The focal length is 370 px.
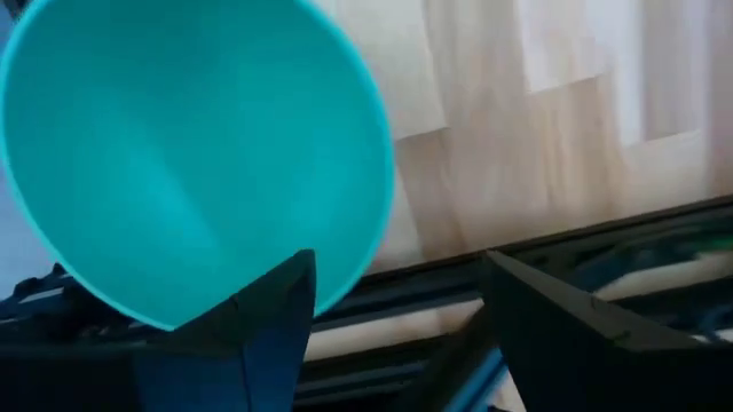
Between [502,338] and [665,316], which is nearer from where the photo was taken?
[502,338]

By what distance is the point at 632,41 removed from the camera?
0.658ft

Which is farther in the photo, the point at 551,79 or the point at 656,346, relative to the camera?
the point at 551,79

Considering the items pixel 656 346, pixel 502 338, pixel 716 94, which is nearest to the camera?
pixel 656 346

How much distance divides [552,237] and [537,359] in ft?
0.598

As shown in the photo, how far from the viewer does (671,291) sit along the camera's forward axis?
0.759ft

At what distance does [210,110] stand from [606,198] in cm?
25.0

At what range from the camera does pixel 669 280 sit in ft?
0.762

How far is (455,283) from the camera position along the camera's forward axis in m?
0.242

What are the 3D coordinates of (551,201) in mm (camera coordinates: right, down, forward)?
(119, -3, 237)

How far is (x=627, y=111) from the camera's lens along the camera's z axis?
0.214m

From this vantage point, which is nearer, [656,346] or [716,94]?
[656,346]

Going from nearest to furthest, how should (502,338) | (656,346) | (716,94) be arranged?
1. (656,346)
2. (502,338)
3. (716,94)

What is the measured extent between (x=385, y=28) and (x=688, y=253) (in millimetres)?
220

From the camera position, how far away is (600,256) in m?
0.221

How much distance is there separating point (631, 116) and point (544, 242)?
89mm

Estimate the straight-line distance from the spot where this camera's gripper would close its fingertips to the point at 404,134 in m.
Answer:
0.136

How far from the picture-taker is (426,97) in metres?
0.220

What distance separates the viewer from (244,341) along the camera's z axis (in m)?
0.057

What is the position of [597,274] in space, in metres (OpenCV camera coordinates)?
(0.138, 0.040, 0.218)

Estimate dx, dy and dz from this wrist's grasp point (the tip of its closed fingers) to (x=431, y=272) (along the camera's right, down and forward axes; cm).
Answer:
(3.3, 2.6, 13.8)

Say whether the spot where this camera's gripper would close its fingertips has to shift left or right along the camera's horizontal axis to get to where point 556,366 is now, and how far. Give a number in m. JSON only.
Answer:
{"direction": "right", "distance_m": 0.026}

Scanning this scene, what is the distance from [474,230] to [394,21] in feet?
0.455

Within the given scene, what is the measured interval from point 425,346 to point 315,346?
8.0 centimetres

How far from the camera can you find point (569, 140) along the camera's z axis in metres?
0.222

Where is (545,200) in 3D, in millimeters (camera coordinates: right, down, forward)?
(116, -3, 237)

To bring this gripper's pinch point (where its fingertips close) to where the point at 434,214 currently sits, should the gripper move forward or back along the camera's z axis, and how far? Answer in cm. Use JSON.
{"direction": "forward", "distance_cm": 13.8}
